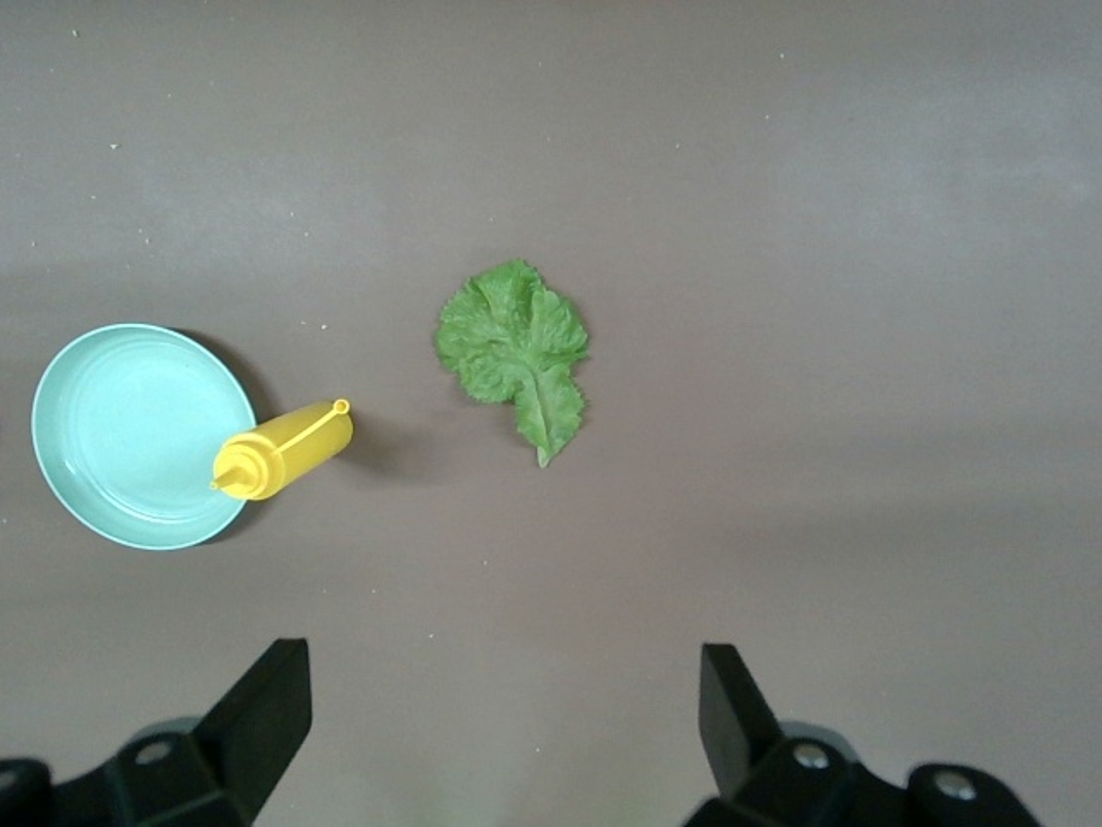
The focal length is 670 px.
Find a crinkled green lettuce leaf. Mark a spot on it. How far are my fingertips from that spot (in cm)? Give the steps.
Where the fingertips would meet: at (511, 659), depth ≈ 16.4 cm
Crinkled green lettuce leaf: at (513, 357), depth ≈ 54.9 cm
Ahead = object depth − fingertip depth = 54.9 − 16.4 = 38.5 cm
Right of the fingertips ≈ -2.3 cm
Down from the fingertips ≈ -10.8 cm
Straight-line distance = √(ahead² + right² + down²) = √(38.5² + (-2.3)² + (-10.8)²) = 40.1 cm
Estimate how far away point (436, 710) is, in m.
0.63
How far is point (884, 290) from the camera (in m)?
0.54
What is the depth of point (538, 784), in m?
0.64
